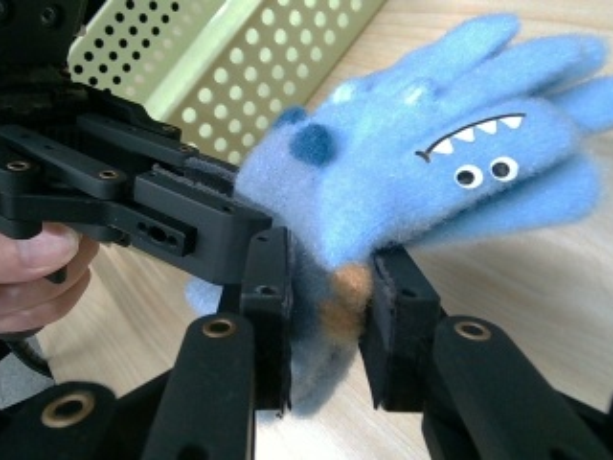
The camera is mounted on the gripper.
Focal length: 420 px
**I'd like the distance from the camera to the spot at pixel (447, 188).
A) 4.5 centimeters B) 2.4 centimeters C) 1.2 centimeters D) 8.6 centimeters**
D

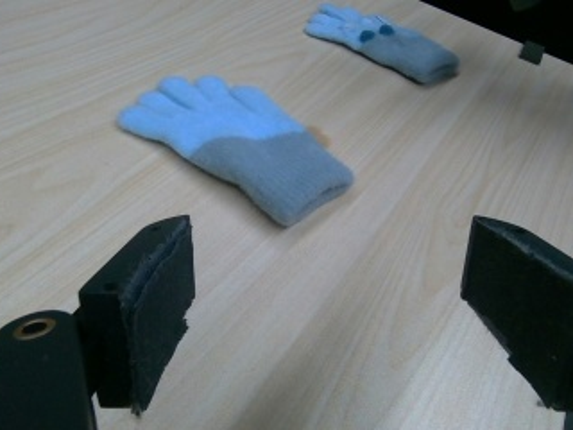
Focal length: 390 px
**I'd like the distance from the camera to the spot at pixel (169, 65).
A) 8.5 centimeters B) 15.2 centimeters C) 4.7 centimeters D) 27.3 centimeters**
D

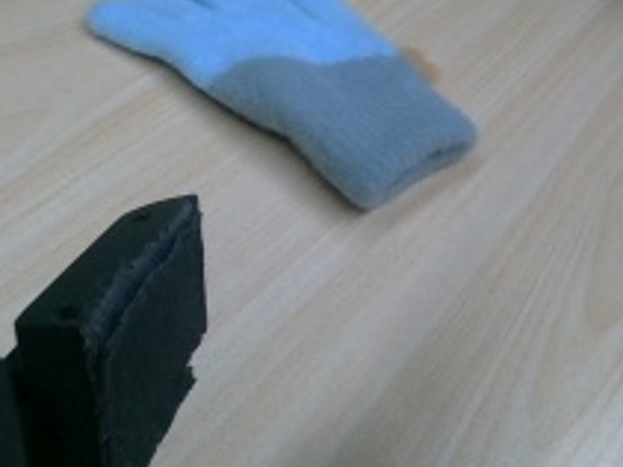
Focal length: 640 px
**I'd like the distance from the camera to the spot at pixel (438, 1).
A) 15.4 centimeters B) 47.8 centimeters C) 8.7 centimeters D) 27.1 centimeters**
D

